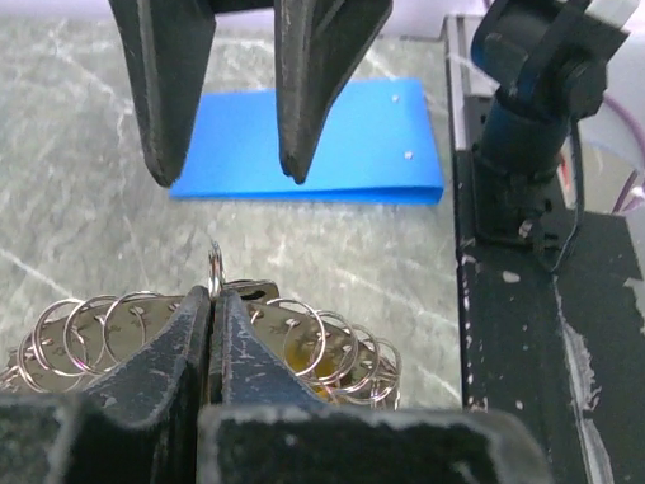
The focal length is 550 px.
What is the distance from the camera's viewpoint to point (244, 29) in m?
0.67

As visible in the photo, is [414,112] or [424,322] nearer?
[424,322]

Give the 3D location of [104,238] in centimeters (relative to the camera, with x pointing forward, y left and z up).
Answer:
(41.8, 17.4, 0.3)

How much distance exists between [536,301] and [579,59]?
165 millimetres

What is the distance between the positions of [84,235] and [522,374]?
33.0 cm

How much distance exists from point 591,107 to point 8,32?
2.163 feet

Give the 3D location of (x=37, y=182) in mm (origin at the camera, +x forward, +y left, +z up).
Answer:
(459, 255, 54)

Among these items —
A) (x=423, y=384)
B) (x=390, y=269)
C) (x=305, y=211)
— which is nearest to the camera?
(x=423, y=384)

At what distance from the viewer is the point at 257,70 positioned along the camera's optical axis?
1.979 ft

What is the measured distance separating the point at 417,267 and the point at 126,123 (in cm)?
31.6

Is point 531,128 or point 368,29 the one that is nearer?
point 368,29

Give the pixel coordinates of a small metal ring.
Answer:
(215, 266)

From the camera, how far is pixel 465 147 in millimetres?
517

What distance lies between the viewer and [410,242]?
17.19 inches

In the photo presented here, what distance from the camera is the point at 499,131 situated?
1.501 feet

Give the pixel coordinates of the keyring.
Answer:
(98, 337)

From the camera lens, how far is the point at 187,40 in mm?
165

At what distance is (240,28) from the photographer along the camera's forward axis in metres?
0.67

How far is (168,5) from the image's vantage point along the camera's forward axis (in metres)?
0.15
